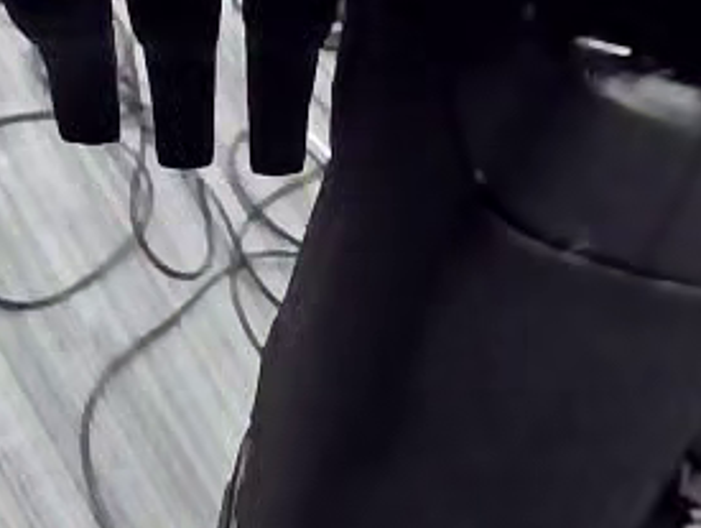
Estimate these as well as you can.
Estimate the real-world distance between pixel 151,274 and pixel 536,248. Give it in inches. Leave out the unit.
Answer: 30.6
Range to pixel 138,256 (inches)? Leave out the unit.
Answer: 31.6
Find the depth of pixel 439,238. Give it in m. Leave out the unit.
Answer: 0.070
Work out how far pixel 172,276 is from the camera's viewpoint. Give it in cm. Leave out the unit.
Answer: 82.4
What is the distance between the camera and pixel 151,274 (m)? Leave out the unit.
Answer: 0.807
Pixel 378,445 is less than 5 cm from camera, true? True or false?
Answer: False.
